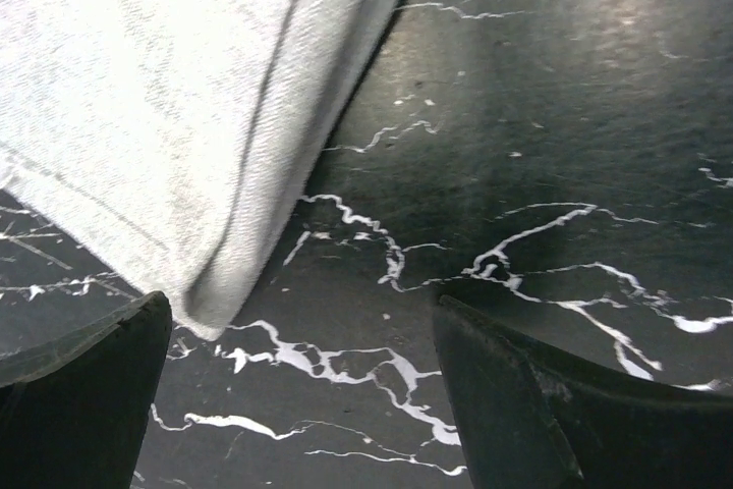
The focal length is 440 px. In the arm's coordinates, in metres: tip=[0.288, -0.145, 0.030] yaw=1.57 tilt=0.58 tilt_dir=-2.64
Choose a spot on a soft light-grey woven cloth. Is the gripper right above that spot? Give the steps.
Soft light-grey woven cloth: pixel (143, 111)
Going straight down, the gripper lands at: (316, 278)
Offset right in the image ≈ -0.066 m
Offset up in the image ≈ 0.059 m
Image right, in the arm's axes = (cos(yaw), sin(yaw)) = (cos(1.57), sin(1.57)) = (0.001, 1.000)
Image up, in the arm's axes = (-sin(yaw), cos(yaw)) = (-1.000, 0.001)
Move = offset right · image right + offset up · image up = -0.066 · (0.001, 1.000) + 0.059 · (-1.000, 0.001) = (-0.059, -0.066) m
Target = tip + move = (0.288, -0.145) + (-0.059, -0.066) = (0.229, -0.211) m
Distance to move = √((-0.059)² + (-0.066)²) = 0.089 m
Lined up (within 0.02 m)? 0.089 ≥ 0.02, so no
